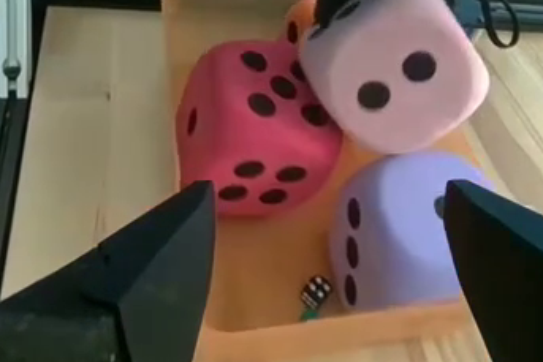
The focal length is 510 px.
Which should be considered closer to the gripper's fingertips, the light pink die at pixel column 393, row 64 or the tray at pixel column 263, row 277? The light pink die.
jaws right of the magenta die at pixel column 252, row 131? Yes.
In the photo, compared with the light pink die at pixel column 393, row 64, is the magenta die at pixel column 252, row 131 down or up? Down.
